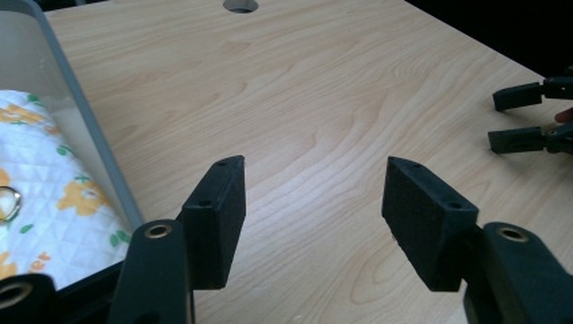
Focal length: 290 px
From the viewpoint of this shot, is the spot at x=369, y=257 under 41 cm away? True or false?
true
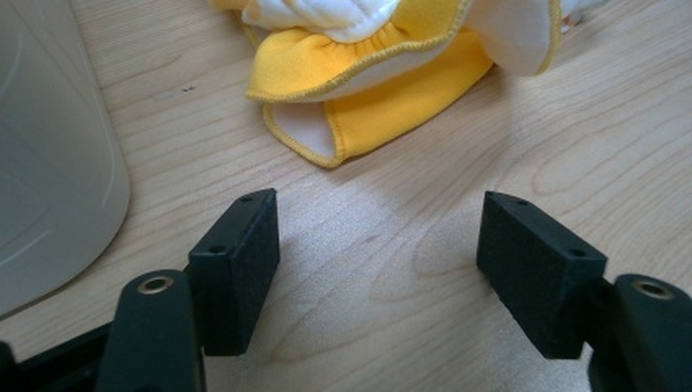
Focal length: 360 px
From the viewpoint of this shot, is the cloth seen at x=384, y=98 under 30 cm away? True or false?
true
